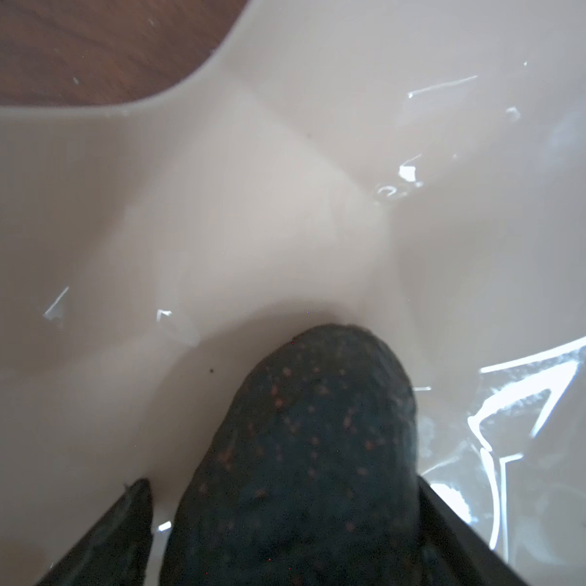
In the image, to point at the blackish avocado @ (316, 446), up or down for the end effector?
Up.
How big is the sideways gap from the hand to the blackish avocado @ (316, 446), and which way?
8 millimeters to the right.
